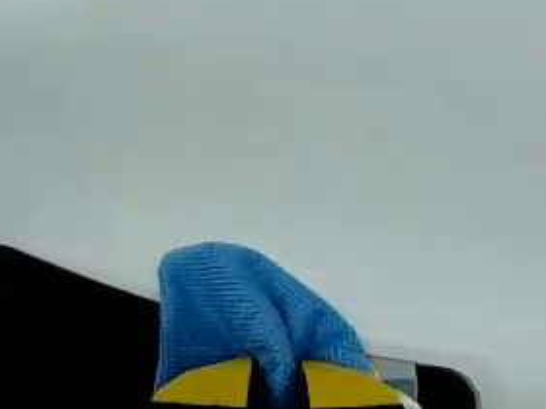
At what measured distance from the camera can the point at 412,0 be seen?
0.599 feet

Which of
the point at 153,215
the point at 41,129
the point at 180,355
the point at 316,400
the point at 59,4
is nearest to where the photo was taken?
the point at 316,400

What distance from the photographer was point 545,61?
159mm

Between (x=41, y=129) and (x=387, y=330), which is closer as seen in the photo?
(x=387, y=330)

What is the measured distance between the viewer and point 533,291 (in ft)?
0.418

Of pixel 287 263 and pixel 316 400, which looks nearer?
pixel 316 400

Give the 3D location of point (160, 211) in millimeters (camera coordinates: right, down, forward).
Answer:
(-46, 3, 164)

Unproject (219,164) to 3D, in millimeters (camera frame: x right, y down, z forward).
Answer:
(-22, -16, 167)

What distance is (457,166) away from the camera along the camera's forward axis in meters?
0.150

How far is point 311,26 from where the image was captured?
0.186 meters

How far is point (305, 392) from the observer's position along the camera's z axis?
94 millimetres

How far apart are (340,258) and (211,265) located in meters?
0.051

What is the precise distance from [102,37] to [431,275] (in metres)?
0.212

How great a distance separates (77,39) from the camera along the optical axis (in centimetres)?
21.6

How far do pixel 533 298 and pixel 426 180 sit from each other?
0.063 metres

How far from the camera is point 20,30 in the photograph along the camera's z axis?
0.775 ft

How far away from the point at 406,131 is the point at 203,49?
0.348 ft

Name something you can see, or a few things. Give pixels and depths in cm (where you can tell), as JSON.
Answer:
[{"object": "big white table", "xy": [389, 37], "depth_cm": 17.6}, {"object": "mirror", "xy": [47, 359]}, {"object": "blue cloth", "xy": [242, 310], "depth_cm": 10.8}]
